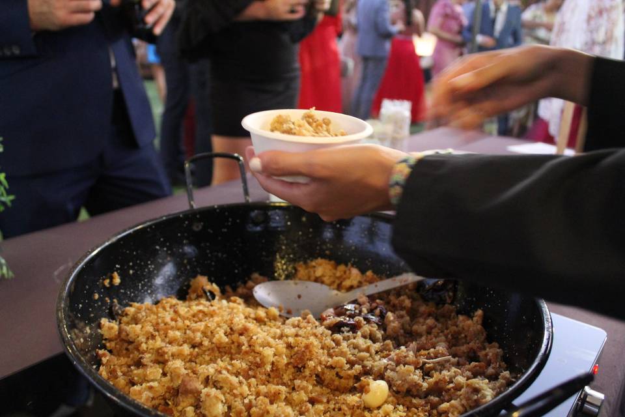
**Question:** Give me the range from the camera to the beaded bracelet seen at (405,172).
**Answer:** Estimated at 55.7cm.

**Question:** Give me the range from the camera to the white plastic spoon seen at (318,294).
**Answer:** 81.1cm or so.

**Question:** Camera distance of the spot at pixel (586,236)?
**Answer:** I'd say 50.2cm.

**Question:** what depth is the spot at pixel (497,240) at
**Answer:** 51.7cm.

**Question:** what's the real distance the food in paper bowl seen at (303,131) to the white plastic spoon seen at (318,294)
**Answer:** About 25.3cm apart.

